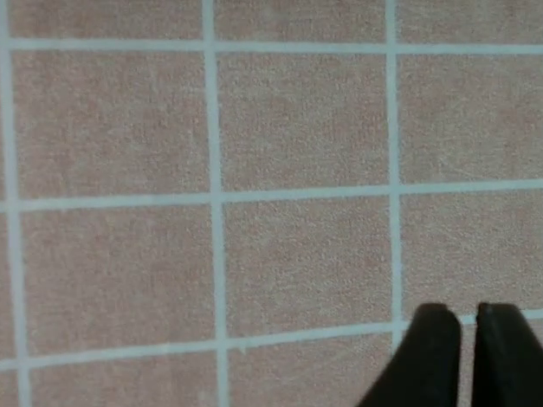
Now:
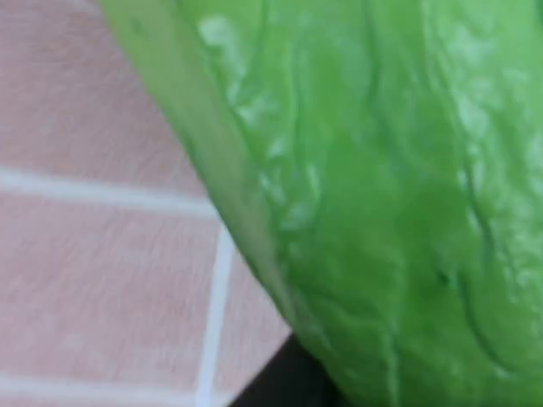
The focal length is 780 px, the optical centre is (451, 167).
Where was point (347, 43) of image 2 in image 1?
out of view
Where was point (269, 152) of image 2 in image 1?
out of view
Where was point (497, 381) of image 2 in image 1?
out of view
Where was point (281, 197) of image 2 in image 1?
out of view
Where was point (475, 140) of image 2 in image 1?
out of view
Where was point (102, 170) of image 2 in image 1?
out of view
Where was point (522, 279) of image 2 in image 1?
out of view
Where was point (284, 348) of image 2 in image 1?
on the gripper
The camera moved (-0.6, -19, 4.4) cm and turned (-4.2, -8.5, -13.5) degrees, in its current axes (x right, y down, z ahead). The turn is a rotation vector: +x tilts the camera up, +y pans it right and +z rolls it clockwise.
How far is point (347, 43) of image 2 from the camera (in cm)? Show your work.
Same point in image 1: out of view, so can't triangulate
Estimated depth ~ 7.0 cm
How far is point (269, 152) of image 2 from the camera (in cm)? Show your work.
Same point in image 1: out of view, so can't triangulate
Estimated depth ~ 7.3 cm
